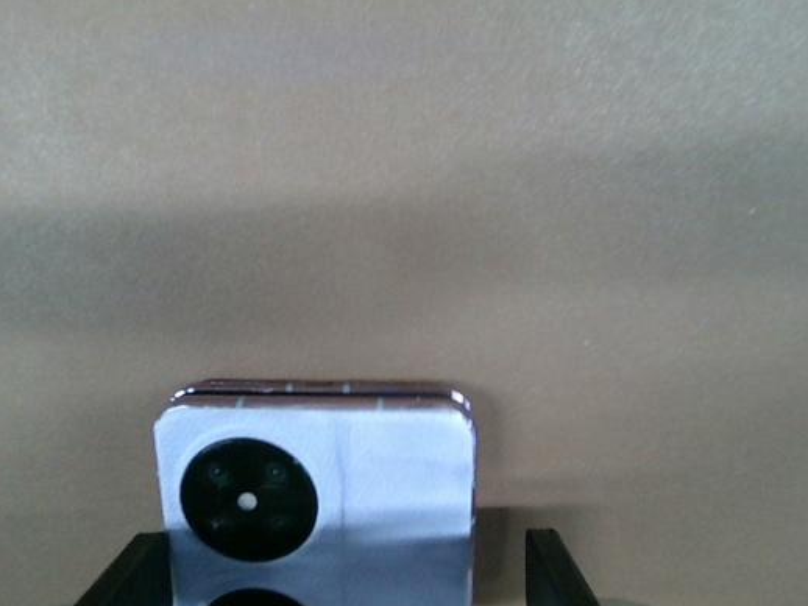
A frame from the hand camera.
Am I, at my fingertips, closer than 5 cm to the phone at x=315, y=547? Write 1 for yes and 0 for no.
1
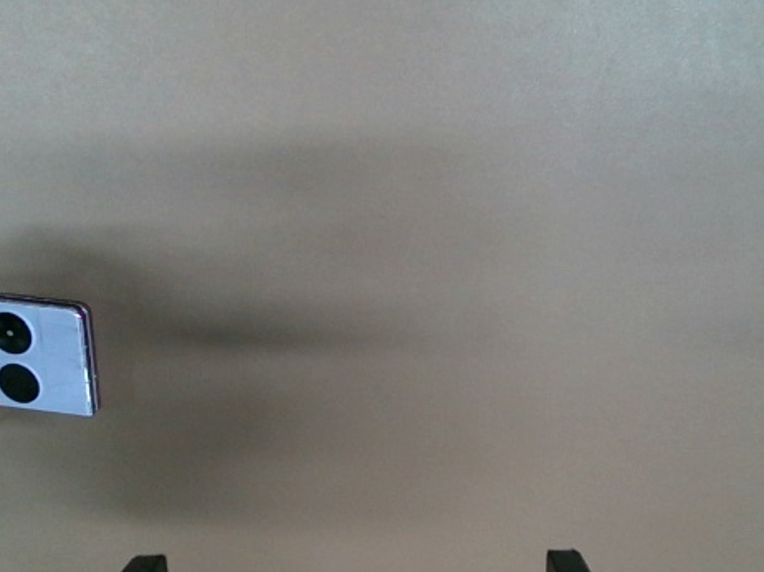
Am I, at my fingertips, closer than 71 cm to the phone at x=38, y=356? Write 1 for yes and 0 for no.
1
